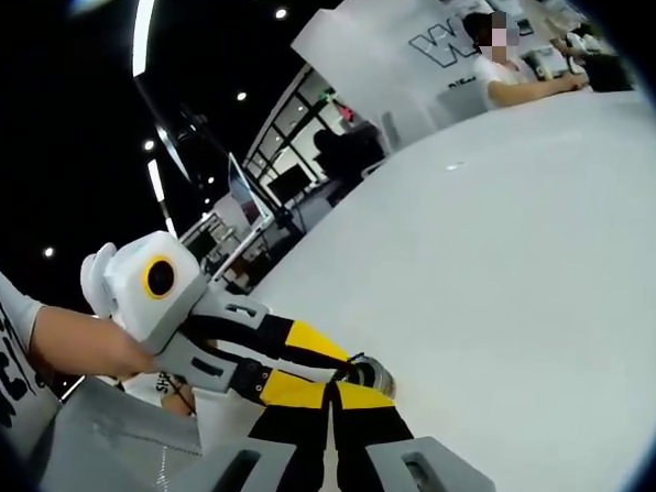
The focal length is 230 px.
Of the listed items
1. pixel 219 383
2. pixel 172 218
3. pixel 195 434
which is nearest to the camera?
pixel 219 383

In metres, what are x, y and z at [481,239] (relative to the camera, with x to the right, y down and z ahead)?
(0.141, -0.009, 0.181)

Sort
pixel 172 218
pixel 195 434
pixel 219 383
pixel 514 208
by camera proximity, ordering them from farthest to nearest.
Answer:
pixel 172 218
pixel 195 434
pixel 514 208
pixel 219 383

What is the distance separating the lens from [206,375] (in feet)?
0.369

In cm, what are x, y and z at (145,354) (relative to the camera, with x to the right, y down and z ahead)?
(-13.1, 7.4, 11.4)

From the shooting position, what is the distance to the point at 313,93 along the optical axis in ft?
9.415

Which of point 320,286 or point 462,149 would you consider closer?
point 320,286

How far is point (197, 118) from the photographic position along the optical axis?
2.202 feet

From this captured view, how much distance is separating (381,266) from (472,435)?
20.9cm

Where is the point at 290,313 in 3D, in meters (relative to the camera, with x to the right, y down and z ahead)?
(-0.055, 0.096, 0.322)

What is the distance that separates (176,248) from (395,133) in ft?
6.470

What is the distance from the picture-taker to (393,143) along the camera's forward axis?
168.9 centimetres

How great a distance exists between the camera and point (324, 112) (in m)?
3.032

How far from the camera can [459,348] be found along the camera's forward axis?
0.380 feet

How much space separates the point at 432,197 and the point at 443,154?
26.2cm

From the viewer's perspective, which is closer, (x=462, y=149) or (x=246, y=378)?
(x=246, y=378)

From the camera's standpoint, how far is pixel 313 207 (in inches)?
81.69

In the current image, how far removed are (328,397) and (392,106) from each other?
2.380m

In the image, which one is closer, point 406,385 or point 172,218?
point 406,385

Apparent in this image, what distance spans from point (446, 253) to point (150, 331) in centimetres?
24.8

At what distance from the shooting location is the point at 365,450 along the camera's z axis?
0.147 feet

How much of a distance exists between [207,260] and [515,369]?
377.9cm

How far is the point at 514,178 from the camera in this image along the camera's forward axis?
21.4cm
